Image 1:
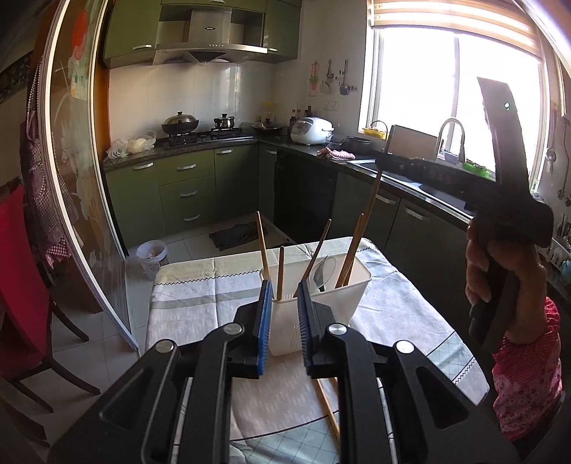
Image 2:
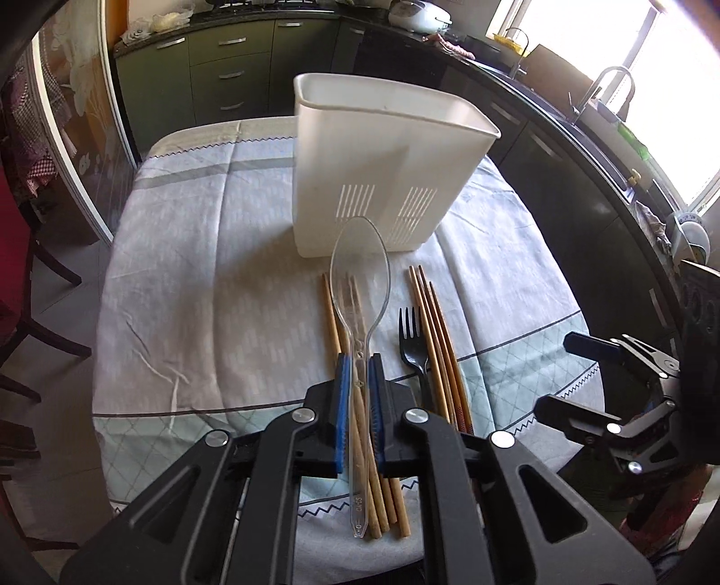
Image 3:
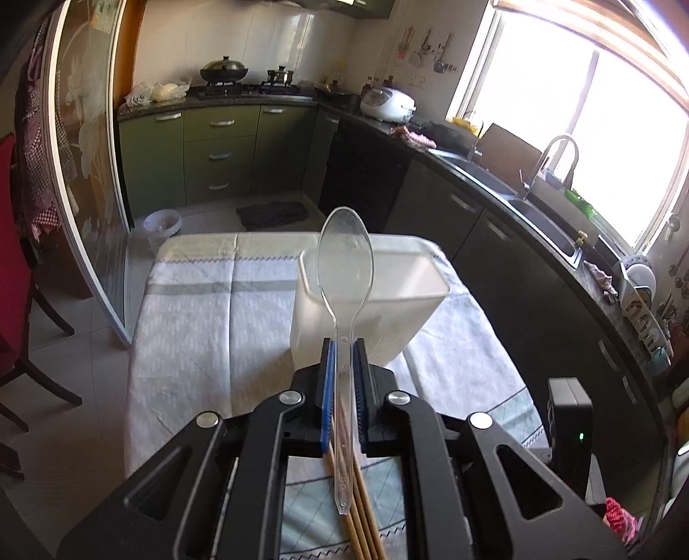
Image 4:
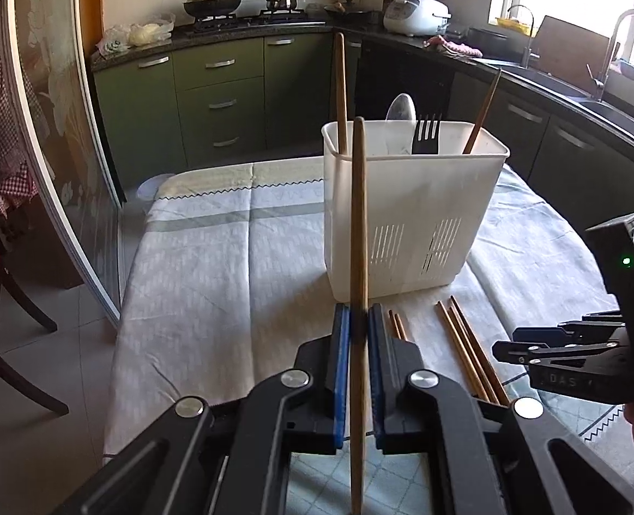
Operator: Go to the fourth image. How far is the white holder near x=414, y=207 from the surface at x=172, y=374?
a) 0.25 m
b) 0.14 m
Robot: a
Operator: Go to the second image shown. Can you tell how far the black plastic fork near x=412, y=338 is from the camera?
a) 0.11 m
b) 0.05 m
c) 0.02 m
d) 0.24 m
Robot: d
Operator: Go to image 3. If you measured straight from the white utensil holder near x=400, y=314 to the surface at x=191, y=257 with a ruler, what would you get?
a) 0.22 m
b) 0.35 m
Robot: b
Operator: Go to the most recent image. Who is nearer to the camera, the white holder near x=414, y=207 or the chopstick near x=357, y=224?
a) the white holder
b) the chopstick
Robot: b
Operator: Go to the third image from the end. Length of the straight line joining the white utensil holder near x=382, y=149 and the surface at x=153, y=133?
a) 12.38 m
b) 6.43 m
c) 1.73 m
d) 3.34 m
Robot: c
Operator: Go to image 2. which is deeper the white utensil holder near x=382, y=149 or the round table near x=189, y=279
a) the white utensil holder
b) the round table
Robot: b
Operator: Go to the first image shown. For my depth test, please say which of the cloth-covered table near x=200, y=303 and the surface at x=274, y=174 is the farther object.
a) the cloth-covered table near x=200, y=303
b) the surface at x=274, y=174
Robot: b
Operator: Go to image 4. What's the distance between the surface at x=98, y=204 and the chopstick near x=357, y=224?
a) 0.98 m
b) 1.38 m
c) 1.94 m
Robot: b
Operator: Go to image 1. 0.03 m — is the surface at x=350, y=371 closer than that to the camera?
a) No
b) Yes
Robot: a
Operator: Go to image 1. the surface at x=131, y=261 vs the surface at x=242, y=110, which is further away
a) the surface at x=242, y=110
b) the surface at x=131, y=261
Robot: a
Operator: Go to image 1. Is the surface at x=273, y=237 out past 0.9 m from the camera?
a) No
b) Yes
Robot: b
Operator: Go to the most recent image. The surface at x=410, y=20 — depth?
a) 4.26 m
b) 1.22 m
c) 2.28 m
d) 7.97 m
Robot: b
